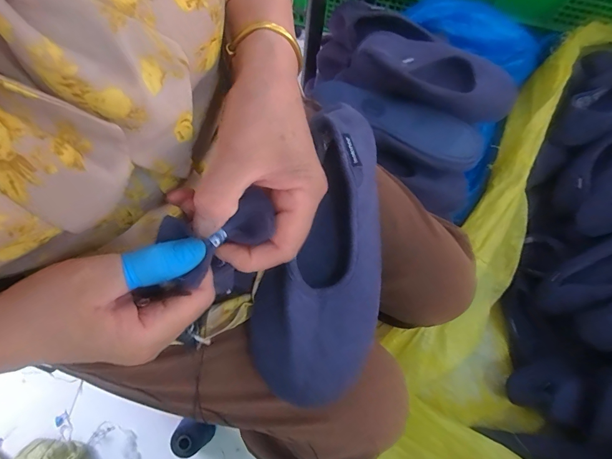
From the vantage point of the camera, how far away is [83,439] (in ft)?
2.224

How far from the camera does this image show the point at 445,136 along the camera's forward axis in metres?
0.538

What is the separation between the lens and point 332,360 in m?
0.276

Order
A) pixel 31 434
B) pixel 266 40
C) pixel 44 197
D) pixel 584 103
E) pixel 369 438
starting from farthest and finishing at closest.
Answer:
pixel 584 103
pixel 31 434
pixel 369 438
pixel 266 40
pixel 44 197

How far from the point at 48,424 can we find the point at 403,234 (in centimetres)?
77.3

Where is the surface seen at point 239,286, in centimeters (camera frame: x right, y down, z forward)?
(-5.5, 4.7, 29.5)

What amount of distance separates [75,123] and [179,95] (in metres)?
0.051

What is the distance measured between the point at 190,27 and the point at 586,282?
828 millimetres

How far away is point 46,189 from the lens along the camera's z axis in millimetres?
164

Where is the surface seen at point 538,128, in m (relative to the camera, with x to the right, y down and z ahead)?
(0.430, -0.189, 0.680)

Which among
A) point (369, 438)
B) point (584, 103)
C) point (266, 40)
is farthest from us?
point (584, 103)

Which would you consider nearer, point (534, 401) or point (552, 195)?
point (534, 401)

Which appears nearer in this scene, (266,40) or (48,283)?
(48,283)

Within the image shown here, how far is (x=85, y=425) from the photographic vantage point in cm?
69.0

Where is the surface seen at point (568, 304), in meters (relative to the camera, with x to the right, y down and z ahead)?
(0.522, 0.149, 0.732)

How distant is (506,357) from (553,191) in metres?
0.371

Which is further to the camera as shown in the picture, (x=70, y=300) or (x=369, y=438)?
(x=369, y=438)

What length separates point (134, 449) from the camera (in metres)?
0.685

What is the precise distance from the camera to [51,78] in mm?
146

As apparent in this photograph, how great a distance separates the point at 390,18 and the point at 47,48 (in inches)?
20.70

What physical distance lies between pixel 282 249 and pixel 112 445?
71.4 cm

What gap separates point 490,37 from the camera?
0.769 m

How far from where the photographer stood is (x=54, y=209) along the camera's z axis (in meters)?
0.172
